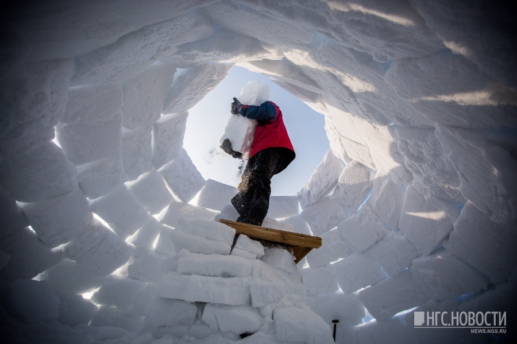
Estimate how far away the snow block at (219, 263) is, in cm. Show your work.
Endpoints: (177, 263), (252, 267)
Actual span ≈ 36.1 cm
Apparent span = √((252 - 177)² + (267 - 263)²) = 75 px
Focal length ≈ 240 px
Distance from the camera = focal length · actual span / apparent span = 240 · 36.1 / 75 = 115.5 cm
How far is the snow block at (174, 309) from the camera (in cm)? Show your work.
Endpoints: (147, 310), (195, 318)
Actual span ≈ 22.4 cm
Apparent span = √((195 - 147)² + (318 - 310)²) = 49 px
Distance from the camera = focal length · actual span / apparent span = 240 · 22.4 / 49 = 109.7 cm
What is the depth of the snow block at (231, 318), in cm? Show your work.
Endpoints: (201, 317), (262, 321)
Actual span ≈ 27.1 cm
Apparent span = √((262 - 201)² + (321 - 317)²) = 61 px
Distance from the camera = focal length · actual span / apparent span = 240 · 27.1 / 61 = 106.6 cm
